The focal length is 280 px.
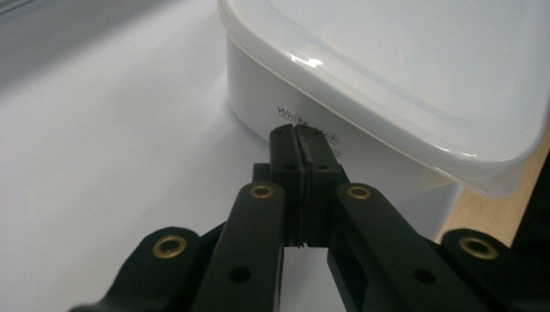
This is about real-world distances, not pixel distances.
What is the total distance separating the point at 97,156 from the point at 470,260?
0.14 metres

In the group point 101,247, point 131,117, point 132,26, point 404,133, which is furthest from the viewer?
point 132,26

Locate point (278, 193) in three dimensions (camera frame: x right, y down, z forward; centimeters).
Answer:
(0.1, 1.0, 7.5)

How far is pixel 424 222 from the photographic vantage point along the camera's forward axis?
13.6cm

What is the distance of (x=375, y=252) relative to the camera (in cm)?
5.6

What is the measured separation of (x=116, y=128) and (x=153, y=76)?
34mm

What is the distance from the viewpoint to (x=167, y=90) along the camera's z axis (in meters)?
0.14

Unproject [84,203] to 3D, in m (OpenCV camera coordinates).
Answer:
(-0.079, 0.020, 0.116)

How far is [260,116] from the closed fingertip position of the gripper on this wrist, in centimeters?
2.5

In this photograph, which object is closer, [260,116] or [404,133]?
[404,133]

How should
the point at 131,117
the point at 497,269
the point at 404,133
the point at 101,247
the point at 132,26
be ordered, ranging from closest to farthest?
1. the point at 497,269
2. the point at 404,133
3. the point at 101,247
4. the point at 131,117
5. the point at 132,26

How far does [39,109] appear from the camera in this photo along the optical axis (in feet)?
0.42

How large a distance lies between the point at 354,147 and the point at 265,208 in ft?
0.15

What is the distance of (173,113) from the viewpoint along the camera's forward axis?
0.14 m

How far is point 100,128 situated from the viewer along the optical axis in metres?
0.13

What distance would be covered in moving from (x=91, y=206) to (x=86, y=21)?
0.11m

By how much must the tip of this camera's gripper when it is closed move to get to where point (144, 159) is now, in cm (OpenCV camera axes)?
(-6.9, -0.1, 1.6)

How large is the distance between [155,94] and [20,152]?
0.06 meters

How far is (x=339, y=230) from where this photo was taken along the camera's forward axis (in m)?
0.08

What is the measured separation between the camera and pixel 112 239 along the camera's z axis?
112 millimetres

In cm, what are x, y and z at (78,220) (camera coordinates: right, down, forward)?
(-7.9, 2.6, 11.3)

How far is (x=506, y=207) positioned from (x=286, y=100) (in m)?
0.14

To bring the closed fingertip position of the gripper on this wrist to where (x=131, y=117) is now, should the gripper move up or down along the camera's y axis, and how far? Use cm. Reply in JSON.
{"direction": "up", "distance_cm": 2.0}

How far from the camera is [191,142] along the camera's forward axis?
0.14m

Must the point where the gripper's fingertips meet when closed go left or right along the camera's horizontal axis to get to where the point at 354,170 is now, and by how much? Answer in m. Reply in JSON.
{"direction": "right", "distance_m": 0.021}

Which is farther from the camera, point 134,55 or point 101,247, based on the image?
point 134,55

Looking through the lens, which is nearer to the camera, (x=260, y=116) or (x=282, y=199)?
(x=282, y=199)
